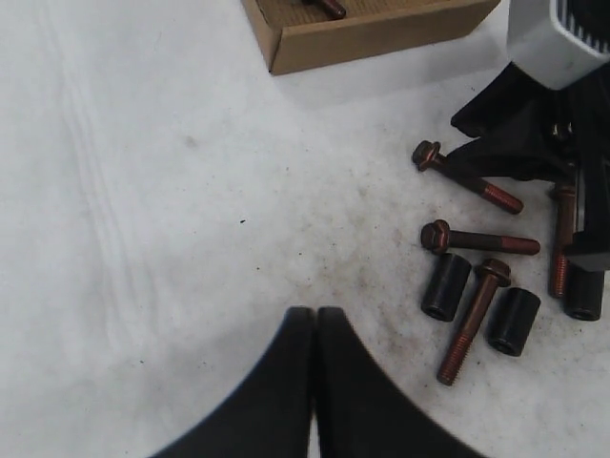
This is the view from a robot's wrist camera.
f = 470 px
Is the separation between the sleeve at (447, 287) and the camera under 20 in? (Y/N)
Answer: Y.
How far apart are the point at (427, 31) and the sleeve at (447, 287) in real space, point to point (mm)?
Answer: Close to 165 mm.
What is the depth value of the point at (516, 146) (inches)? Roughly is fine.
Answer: Its depth is about 9 in.
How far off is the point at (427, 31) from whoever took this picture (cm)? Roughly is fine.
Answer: Close to 31 cm.
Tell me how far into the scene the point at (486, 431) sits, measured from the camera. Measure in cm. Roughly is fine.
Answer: Somewhere near 25 cm.
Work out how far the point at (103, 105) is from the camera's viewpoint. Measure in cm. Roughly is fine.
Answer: Roughly 26 cm.
